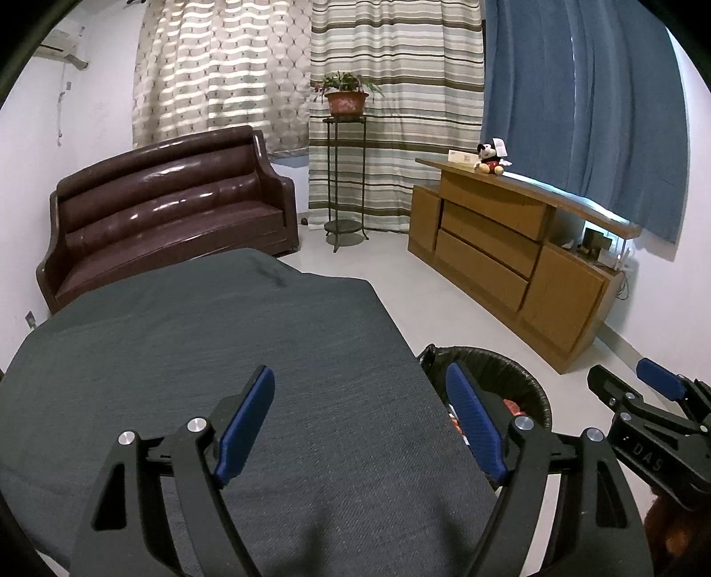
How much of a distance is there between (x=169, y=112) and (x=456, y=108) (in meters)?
2.197

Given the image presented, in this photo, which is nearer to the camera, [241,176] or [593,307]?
[593,307]

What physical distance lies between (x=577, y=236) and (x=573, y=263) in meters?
0.372

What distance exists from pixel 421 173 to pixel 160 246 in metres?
1.839

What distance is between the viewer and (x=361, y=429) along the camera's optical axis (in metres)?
0.215

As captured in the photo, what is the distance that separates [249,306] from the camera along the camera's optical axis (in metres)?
0.362

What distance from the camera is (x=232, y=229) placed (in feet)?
4.932

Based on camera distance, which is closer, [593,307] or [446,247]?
[593,307]

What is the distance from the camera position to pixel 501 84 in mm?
1143

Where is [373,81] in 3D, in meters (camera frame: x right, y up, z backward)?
(0.103, 1.630, -1.557)

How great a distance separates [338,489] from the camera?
0.168m

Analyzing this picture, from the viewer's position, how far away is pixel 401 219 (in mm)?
2116

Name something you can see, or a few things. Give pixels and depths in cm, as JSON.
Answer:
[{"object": "dark grey cloth-covered table", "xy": [200, 337], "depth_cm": 29.9}]

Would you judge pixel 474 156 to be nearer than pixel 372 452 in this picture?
No

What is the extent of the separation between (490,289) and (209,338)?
1.280 meters

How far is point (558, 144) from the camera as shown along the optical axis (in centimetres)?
100.9

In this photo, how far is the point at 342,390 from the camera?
0.822ft

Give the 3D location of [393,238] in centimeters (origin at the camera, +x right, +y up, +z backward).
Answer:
(26.5, 47.4, -209.9)
